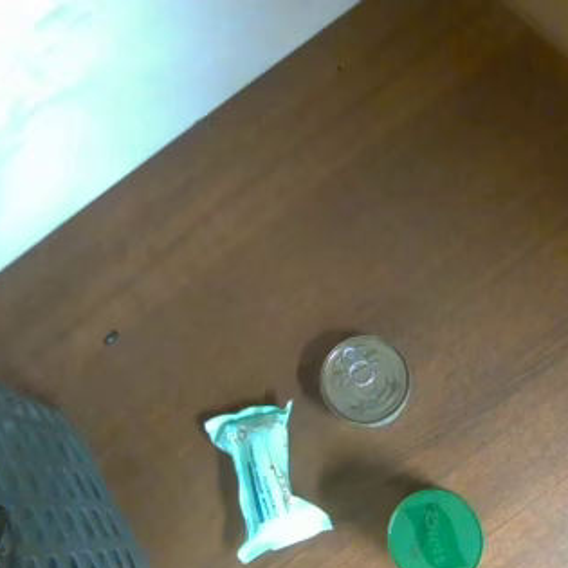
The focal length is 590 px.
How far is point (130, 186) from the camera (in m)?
0.625
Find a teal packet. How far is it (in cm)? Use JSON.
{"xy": [284, 520], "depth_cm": 45.6}
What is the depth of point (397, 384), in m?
0.487
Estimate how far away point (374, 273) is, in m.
0.550
